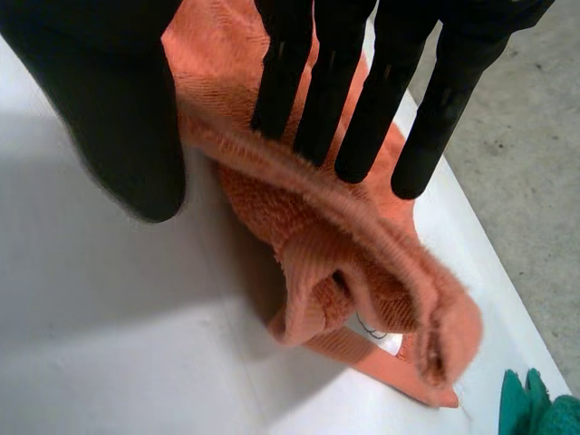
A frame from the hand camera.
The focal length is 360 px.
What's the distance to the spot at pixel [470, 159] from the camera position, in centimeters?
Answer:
approximately 56.6 cm
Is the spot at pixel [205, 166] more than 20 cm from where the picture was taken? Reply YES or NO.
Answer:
NO
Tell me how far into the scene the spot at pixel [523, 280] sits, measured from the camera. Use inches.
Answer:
approximately 21.0 in
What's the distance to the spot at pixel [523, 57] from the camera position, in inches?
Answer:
approximately 20.3 in
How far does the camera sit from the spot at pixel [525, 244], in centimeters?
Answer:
approximately 52.9 cm
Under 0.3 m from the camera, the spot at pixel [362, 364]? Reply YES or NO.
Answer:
YES
